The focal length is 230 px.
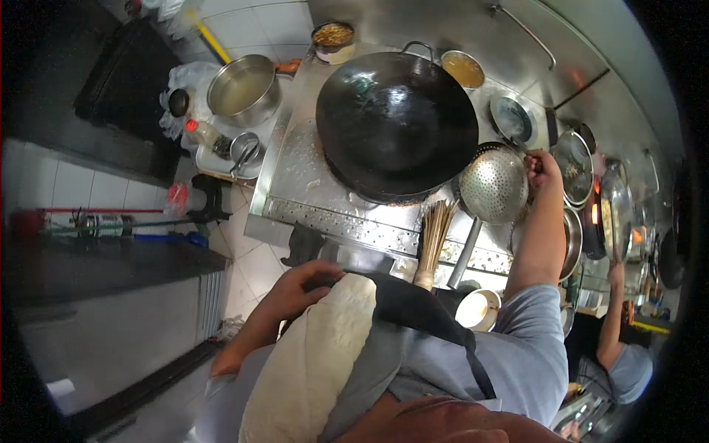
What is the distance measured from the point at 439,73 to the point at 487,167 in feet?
1.071

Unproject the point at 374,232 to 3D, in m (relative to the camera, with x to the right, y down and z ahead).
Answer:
(0.091, 0.068, 0.689)

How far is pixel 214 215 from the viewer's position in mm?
1349

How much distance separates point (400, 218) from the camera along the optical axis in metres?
0.700

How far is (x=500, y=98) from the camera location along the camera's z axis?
25.46 inches

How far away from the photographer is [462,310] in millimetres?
573

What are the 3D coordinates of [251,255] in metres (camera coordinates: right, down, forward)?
(-0.625, 0.306, 1.418)

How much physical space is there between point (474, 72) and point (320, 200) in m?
0.724

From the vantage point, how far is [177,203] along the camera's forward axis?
39.41 inches

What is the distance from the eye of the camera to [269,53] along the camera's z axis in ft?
3.021

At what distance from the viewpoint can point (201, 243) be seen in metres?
1.239

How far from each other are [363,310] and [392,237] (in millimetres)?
465

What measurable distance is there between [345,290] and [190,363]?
4.573ft

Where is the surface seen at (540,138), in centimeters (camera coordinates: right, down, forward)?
(82.7, -30.6, 65.4)

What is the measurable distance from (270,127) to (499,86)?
3.193ft

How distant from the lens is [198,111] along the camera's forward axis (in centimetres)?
90.9

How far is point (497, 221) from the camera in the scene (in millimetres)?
612
